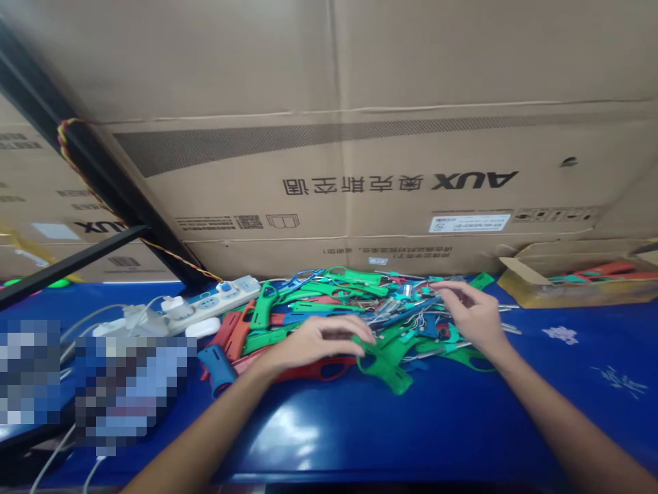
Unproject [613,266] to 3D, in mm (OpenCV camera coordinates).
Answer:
(661, 59, 458)

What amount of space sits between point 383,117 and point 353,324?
1.209 feet

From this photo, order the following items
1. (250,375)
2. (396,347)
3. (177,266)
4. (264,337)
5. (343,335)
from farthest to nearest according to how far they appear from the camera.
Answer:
(177,266) > (264,337) > (396,347) > (343,335) > (250,375)

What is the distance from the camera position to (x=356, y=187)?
14.66 inches

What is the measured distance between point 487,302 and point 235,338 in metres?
0.430

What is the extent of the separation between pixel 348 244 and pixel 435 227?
18.6cm

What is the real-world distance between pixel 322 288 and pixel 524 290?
0.424 meters

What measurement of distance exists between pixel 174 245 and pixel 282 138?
0.380 m

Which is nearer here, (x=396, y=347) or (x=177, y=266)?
(x=396, y=347)

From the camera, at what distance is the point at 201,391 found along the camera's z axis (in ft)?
1.170

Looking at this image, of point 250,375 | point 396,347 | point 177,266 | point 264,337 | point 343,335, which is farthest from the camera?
point 177,266

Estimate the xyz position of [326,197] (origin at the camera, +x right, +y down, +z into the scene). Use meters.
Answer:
(-0.003, -0.117, 0.393)

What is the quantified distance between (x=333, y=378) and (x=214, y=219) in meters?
0.426

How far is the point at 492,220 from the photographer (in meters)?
0.399

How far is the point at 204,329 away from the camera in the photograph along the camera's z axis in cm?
45.2

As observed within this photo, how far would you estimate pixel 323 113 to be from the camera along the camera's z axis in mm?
299

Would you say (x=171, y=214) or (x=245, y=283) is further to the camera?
(x=245, y=283)

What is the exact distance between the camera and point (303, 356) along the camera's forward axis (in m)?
0.286

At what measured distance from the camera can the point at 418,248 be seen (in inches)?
18.71

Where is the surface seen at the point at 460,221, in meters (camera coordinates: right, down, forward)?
(0.257, -0.065, 0.407)

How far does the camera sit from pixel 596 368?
32.4 cm

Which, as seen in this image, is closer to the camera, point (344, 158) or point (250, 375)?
point (250, 375)

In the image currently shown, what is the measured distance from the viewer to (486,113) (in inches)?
10.84
